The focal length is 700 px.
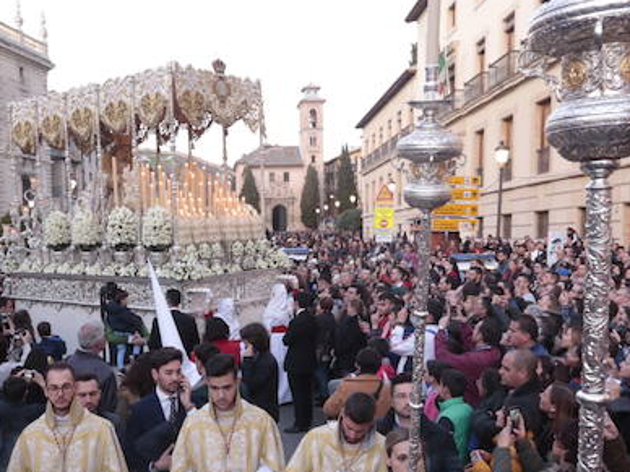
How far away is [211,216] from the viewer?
14.0 meters

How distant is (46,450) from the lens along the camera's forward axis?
388 centimetres

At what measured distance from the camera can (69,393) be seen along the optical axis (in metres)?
3.94

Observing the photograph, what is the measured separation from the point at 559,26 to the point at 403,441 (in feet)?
7.14

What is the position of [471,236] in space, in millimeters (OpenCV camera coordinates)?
(6258, 171, 30644)

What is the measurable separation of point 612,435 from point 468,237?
2578cm

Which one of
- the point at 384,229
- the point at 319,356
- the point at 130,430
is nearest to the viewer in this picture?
the point at 130,430

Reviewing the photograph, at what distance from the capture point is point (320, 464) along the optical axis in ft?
13.1

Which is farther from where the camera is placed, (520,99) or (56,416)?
(520,99)

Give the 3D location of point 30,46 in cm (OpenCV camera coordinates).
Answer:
(-1829, -1203, 4460)

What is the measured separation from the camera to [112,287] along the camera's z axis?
9.61m

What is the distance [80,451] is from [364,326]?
663 cm

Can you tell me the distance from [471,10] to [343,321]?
26.4 meters

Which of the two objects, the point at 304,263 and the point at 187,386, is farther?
the point at 304,263

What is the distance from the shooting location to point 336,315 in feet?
33.9

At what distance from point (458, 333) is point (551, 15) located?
6474 millimetres

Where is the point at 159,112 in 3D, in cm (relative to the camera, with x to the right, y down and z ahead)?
(-324, -249, 1458)

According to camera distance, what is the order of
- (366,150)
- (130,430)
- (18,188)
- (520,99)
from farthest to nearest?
(366,150)
(18,188)
(520,99)
(130,430)

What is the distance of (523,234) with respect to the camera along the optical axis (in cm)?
2673

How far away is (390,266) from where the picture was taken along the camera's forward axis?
1655 cm

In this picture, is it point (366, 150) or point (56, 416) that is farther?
point (366, 150)

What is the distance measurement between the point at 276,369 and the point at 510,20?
952 inches

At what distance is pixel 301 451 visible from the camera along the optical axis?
4.06m
